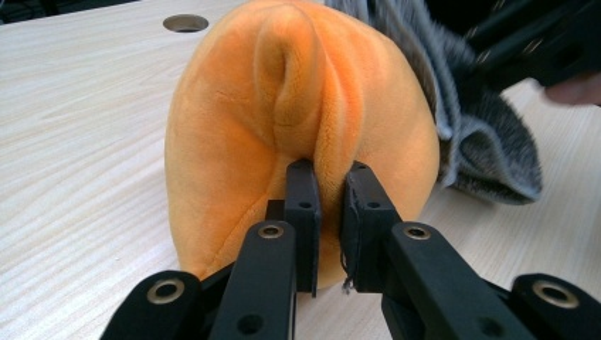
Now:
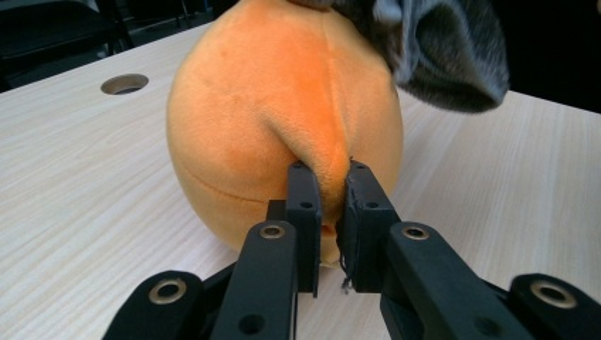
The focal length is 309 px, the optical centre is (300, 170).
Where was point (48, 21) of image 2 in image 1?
out of view
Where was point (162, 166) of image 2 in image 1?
hidden
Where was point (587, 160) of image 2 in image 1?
out of view
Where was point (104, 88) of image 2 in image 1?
[165, 24]
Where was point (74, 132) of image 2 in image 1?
[137, 61]
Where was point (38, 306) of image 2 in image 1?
[106, 209]
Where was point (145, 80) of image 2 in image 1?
[205, 23]
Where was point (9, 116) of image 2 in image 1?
[78, 36]
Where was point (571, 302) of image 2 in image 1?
on the gripper
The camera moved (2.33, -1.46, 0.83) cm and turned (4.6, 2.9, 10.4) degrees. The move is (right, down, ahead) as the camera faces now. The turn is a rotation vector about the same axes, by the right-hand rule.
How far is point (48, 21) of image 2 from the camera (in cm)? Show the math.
In image 1: out of view, so can't triangulate
Depth by eye: about 118.1 cm
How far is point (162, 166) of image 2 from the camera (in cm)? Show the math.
In image 1: hidden, so can't triangulate
Depth by eye: about 24.4 cm
